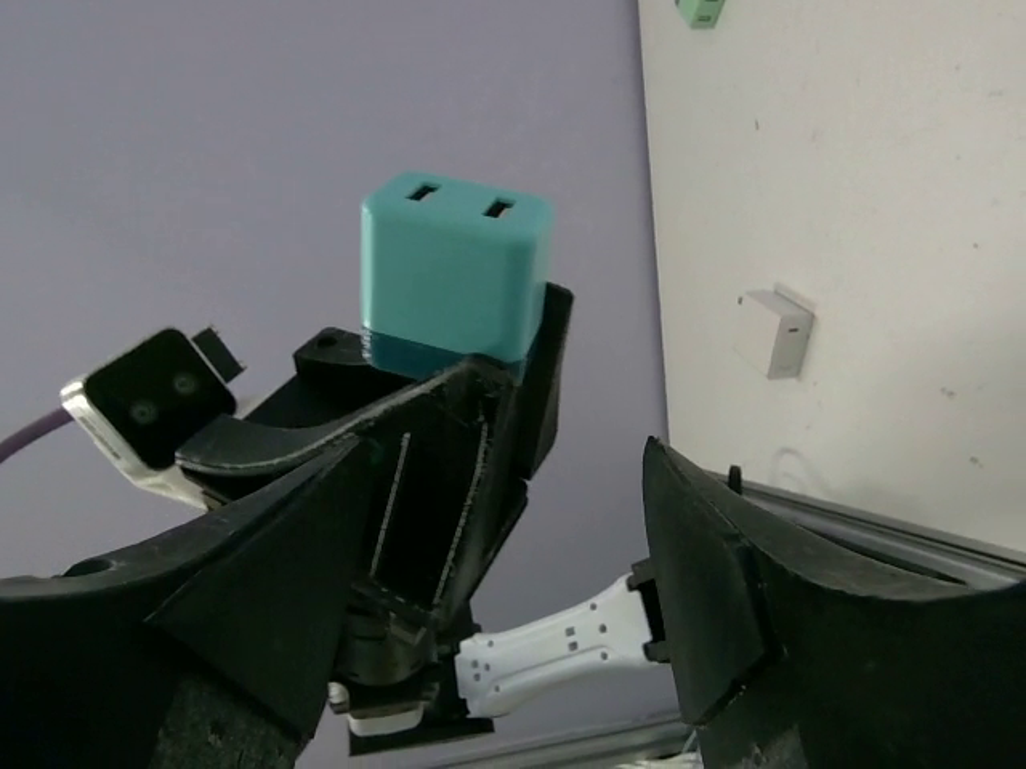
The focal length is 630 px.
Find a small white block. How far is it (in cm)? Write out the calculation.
Pixel: (775, 327)
Opposite edges: (763, 375), (779, 295)
Apparent size = sqrt((779 - 763)**2 + (375 - 295)**2) = 82 px
True size ~ 6.5 cm
Depth = focal length * true size / apparent size = 630 * 6.5 / 82 = 49.9 cm
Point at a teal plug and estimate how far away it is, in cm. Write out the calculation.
Pixel: (454, 252)
Opposite edges: (451, 364), (459, 181)
Apparent size = sqrt((459 - 451)**2 + (364 - 181)**2) = 183 px
True size ~ 4.3 cm
Depth = focal length * true size / apparent size = 630 * 4.3 / 183 = 14.8 cm
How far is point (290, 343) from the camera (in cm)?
67.0
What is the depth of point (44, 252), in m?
0.621
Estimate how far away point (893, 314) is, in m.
0.399
